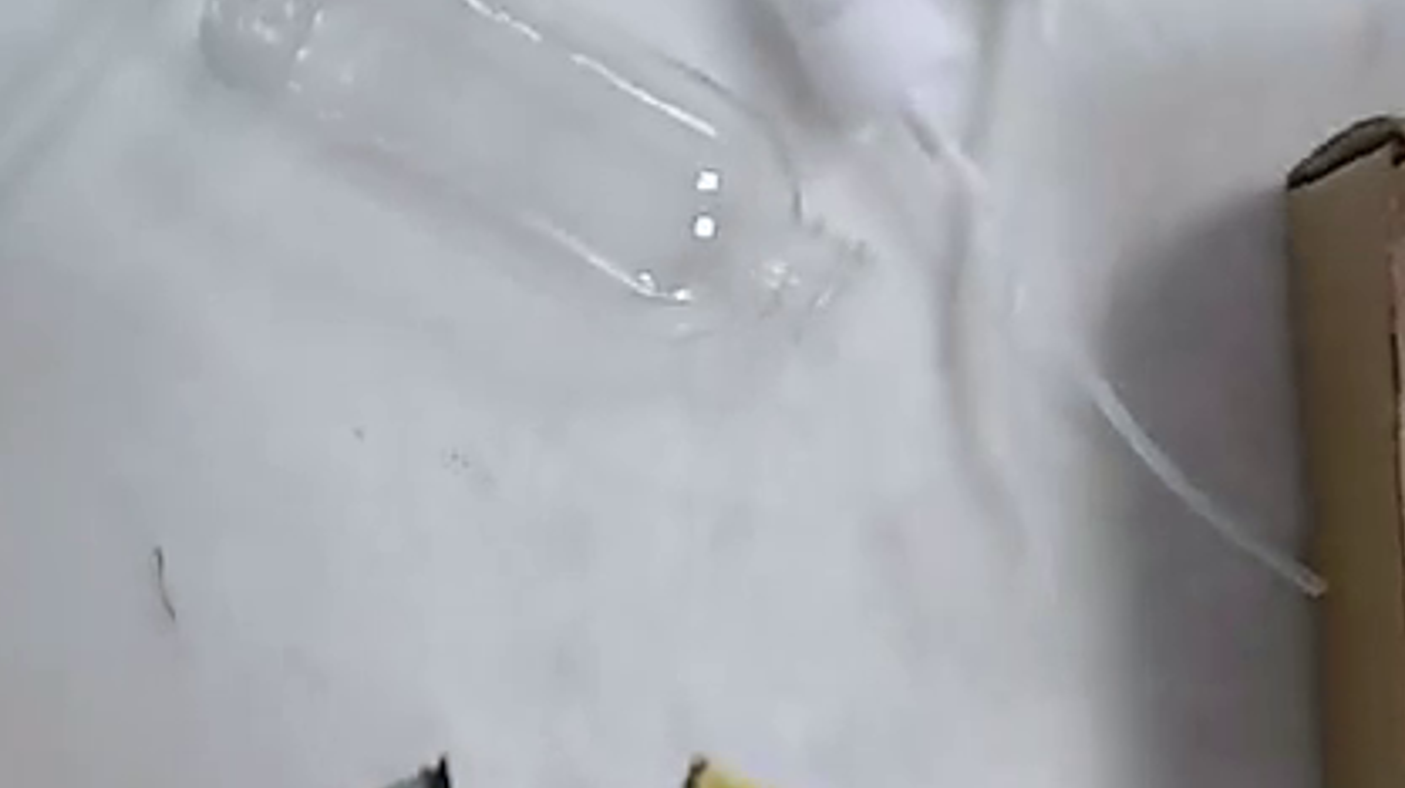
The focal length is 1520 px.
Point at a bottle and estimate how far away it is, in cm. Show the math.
Position in the image: (564, 136)
Opposite edges: (478, 224), (587, 26)
Size in the image = √((587 - 478)² + (224 - 26)²) = 226 px
Physical size ≈ 3.9 cm
Distance from the camera = focal length × physical size / size in the image = 1520 × 3.9 / 226 = 26.2 cm
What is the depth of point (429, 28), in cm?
27.3
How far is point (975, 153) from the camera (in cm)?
26.2
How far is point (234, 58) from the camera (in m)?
0.279
